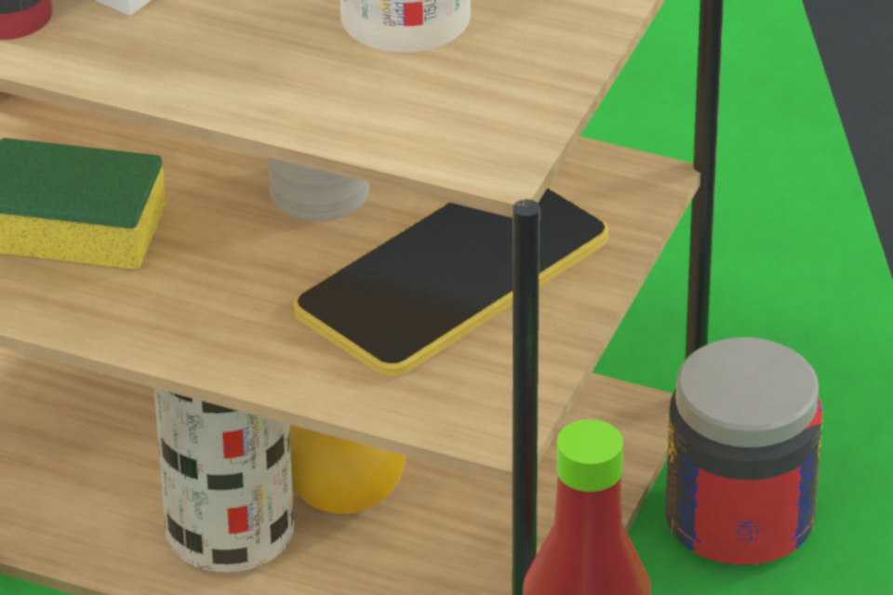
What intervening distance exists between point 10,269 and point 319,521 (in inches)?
8.78

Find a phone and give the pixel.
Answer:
(438,281)

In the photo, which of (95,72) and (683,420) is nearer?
(95,72)

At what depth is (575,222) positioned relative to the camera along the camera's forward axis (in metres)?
1.902

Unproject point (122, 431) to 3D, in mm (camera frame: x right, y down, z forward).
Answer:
(-177, 73, 2038)

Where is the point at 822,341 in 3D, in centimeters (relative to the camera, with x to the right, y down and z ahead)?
(21.2, 2.5, 210.3)

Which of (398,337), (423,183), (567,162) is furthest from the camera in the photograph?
(567,162)

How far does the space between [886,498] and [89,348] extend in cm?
45.1

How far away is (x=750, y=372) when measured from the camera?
1932mm

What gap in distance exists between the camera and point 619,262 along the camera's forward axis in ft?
6.200

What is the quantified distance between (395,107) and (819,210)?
0.533 meters

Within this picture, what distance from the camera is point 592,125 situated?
88.98 inches

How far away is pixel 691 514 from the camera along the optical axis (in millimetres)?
1948

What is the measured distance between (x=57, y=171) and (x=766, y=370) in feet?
1.246

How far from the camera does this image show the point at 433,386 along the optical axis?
1818mm

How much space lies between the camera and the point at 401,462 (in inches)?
77.46

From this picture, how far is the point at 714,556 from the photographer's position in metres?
1.956

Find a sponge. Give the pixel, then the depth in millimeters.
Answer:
(78,203), 1878 millimeters

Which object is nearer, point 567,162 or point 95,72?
point 95,72
